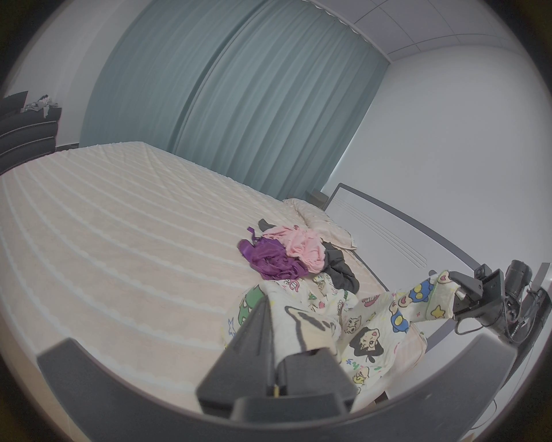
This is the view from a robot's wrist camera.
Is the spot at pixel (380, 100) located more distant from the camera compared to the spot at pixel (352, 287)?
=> yep
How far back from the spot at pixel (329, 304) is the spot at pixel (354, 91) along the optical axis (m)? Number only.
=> 0.96
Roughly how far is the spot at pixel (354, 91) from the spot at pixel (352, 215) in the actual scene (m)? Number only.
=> 1.55
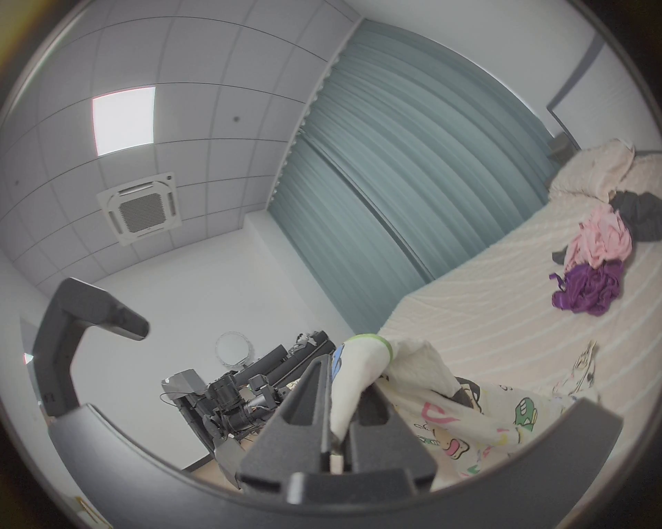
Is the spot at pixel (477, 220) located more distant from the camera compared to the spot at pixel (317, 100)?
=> nope
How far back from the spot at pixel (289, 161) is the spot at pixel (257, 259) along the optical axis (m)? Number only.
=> 0.58
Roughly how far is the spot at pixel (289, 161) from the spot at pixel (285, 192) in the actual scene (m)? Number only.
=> 0.51
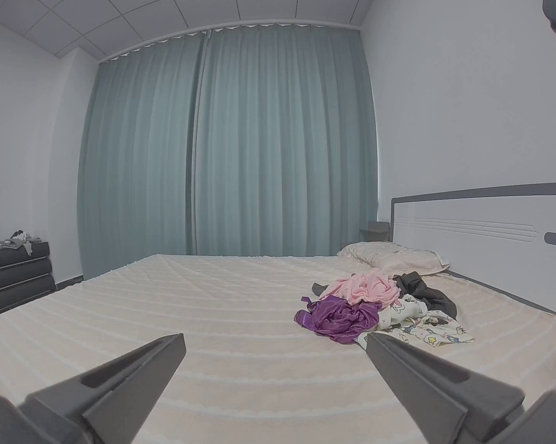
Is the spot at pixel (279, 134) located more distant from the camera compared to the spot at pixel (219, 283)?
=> yep
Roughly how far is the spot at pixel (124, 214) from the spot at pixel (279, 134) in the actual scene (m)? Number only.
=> 1.72
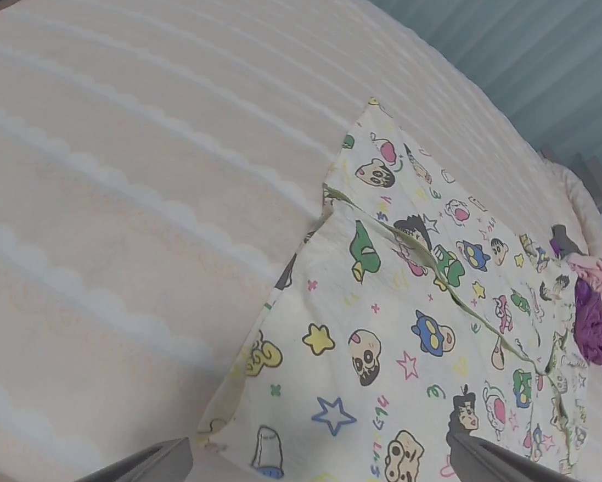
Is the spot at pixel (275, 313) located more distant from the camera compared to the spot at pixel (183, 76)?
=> nope
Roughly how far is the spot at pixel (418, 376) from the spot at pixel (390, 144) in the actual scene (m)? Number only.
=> 0.28
